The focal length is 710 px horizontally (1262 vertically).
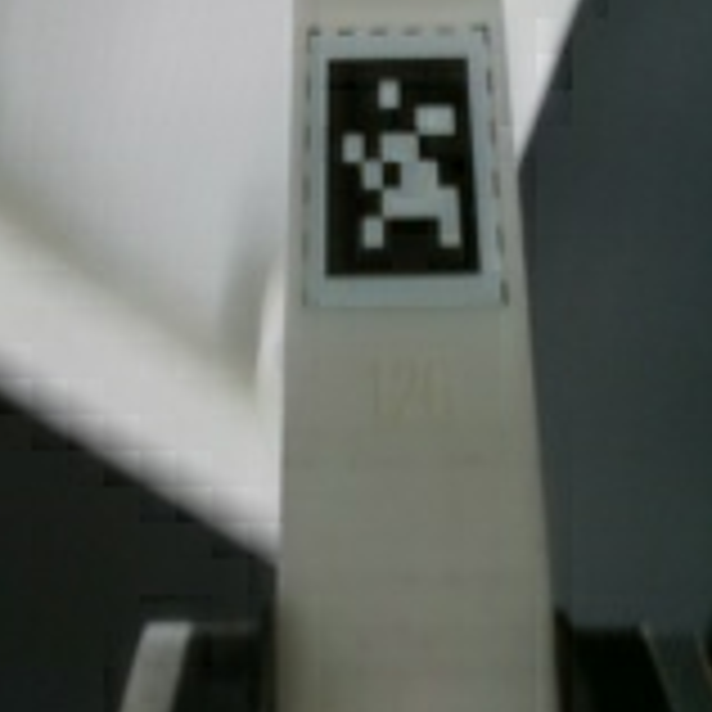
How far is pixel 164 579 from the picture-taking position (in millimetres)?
327

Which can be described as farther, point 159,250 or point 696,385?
point 696,385

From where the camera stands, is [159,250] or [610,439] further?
[610,439]

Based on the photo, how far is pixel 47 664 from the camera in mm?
335

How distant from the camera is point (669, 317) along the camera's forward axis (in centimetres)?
31.2

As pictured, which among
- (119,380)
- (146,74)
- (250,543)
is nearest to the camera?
(146,74)

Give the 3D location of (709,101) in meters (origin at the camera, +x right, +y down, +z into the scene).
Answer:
(0.143, -0.058, 0.286)

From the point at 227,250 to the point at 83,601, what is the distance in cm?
12.0

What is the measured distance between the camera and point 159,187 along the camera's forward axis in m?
0.274

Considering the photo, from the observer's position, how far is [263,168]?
27.6 cm

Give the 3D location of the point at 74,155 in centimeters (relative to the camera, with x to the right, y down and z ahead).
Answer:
(-10.5, -4.2, 26.7)

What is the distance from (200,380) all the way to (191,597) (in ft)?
0.218

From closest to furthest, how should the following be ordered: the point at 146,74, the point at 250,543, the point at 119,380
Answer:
1. the point at 146,74
2. the point at 119,380
3. the point at 250,543

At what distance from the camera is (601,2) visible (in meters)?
0.270

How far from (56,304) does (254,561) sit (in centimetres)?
10.7

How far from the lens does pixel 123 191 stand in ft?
0.894

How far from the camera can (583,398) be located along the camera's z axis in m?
0.320

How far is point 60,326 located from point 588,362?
0.222 metres

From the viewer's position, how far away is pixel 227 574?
1.079ft

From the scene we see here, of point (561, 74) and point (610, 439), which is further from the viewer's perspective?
point (610, 439)

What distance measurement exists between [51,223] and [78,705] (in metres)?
0.141

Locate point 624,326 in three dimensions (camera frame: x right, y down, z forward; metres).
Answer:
(0.117, -0.007, 0.311)

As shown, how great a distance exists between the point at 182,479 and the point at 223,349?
1.70 inches
